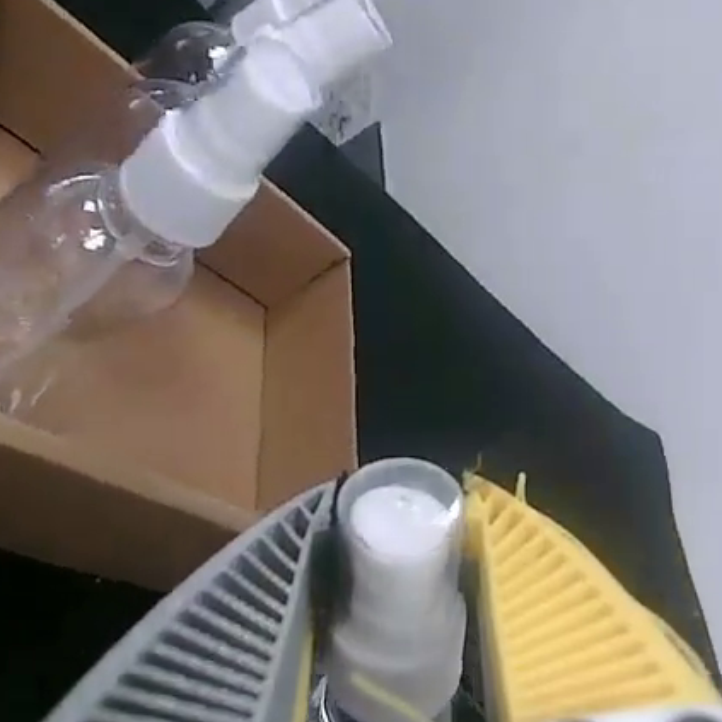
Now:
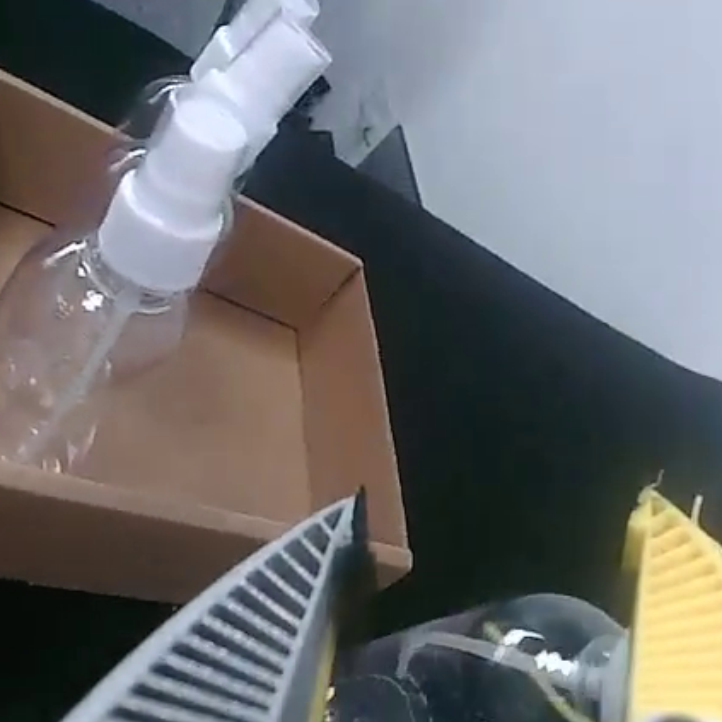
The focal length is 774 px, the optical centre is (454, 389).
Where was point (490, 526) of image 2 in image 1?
hidden
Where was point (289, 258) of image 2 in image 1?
[279, 234]
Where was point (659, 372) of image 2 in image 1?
[599, 416]
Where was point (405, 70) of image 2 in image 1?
[393, 71]
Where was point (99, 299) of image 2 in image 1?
[102, 239]
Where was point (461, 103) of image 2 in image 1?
[444, 115]
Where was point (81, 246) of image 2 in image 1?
[94, 180]
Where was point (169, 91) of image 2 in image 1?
[202, 37]
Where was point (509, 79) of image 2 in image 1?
[495, 102]
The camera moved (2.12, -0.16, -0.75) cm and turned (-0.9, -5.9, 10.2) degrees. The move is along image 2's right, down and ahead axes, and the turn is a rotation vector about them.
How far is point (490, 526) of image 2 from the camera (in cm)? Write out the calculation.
Same point in image 1: hidden, so can't triangulate
Depth by eye ≈ 40.0 cm
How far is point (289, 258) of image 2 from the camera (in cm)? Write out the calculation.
Same point in image 1: (279, 234)
Lens distortion: small
Without the rotation = (279, 234) rotated by (0.9, 5.9, -10.2) degrees = (335, 250)
Shift in x = 335 - 289 = 46 px
Pixels from centre = 335 - 454 = -119 px
Depth = (focal length * move right - pixels from centre * move ahead) / shift = (774 * 2.12 - (-119) * (-0.75)) / 46 = (1640.88 - 89.25) / 46 = 1551.63 / 46 = 33.7 cm
